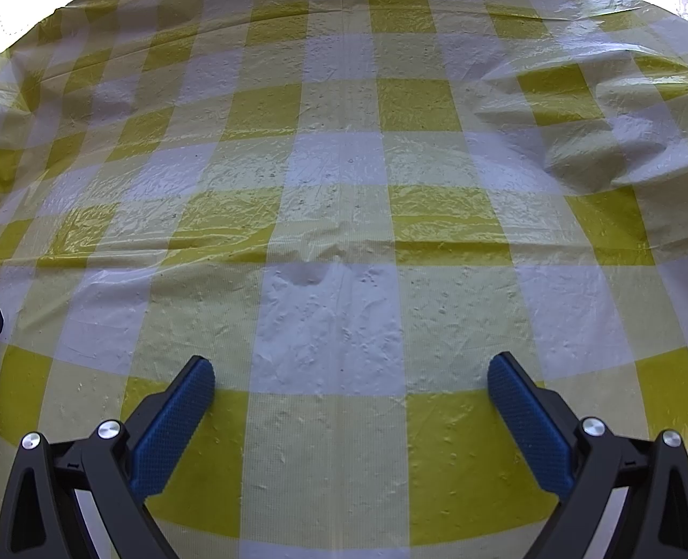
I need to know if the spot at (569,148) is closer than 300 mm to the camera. Yes
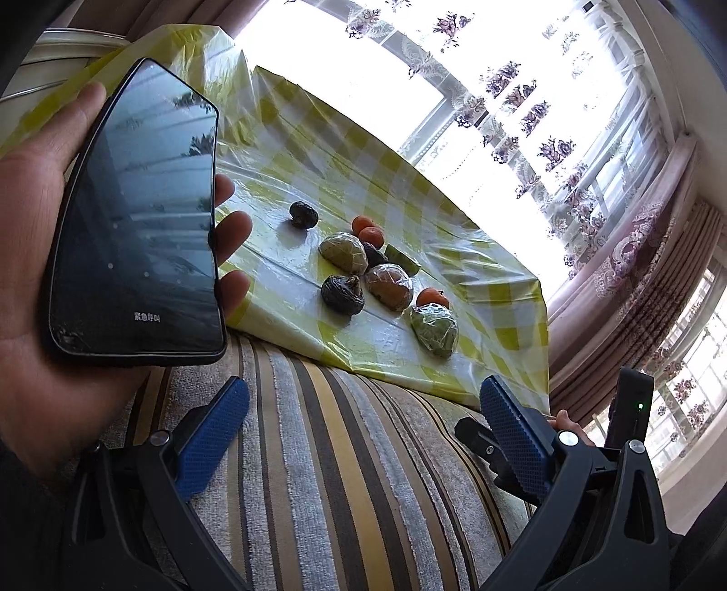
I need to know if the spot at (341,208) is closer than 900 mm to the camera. Yes
